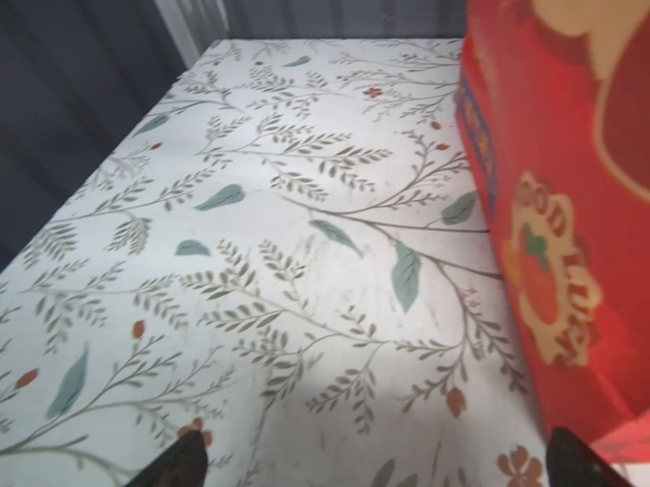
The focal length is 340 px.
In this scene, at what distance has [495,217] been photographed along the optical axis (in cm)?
15.1

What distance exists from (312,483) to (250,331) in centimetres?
6.8

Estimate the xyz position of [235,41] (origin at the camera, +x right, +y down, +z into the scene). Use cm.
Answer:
(-8.8, -19.5, 37.5)

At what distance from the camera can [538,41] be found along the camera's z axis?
8.7cm

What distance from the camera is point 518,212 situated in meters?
0.114

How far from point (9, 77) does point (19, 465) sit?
0.782ft

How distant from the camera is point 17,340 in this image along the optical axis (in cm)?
19.6

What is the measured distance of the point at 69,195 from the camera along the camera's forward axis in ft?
1.020

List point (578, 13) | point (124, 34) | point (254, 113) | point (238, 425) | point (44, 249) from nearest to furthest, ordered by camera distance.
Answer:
1. point (578, 13)
2. point (238, 425)
3. point (44, 249)
4. point (254, 113)
5. point (124, 34)

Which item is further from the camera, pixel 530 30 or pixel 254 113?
pixel 254 113

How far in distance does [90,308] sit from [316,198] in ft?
0.433

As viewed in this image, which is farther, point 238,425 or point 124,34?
point 124,34

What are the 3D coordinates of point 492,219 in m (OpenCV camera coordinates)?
(0.084, -0.011, 0.162)

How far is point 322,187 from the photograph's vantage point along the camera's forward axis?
22.2 cm

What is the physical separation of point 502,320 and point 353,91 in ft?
0.691

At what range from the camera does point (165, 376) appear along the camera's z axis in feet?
0.546

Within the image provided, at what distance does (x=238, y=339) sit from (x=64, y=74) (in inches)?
10.40

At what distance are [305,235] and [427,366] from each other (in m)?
0.096

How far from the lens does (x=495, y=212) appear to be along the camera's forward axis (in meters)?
0.150

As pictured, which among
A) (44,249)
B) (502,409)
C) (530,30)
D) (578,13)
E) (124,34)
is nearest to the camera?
(578,13)

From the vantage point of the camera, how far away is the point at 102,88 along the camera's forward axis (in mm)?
330

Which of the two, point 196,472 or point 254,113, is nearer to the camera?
point 196,472

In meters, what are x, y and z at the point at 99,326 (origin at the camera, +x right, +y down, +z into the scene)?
(-0.112, 0.040, 0.191)
